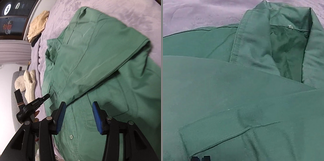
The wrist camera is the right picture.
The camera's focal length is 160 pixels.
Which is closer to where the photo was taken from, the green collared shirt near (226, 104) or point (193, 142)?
Pretty sure it's point (193, 142).

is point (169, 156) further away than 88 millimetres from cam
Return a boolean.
true

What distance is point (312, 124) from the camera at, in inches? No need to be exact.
Point (312, 124) sits about 6 inches away.

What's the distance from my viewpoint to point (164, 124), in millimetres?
Its depth is about 126 millimetres.

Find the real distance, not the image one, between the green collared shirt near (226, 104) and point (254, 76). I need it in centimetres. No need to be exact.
Best guess: 4 centimetres.

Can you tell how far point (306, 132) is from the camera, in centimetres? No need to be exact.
It's roughly 16 centimetres from the lens.

